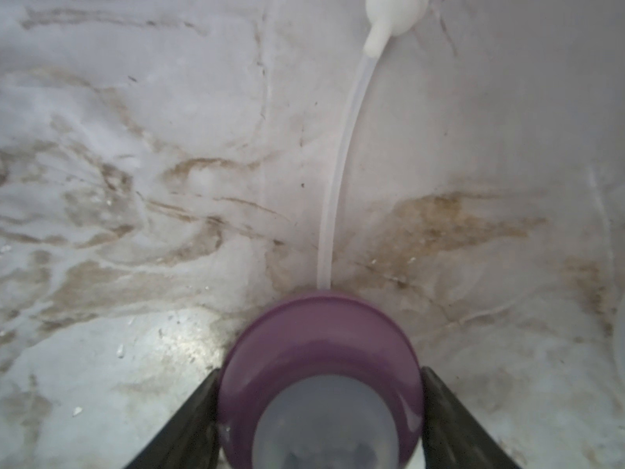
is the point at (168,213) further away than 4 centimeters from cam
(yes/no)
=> yes
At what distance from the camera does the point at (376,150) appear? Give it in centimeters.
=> 9.1
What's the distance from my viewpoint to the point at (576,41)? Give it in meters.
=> 0.087
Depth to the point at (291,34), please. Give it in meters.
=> 0.088
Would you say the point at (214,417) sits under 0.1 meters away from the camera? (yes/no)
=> yes
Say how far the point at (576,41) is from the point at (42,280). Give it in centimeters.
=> 20.2
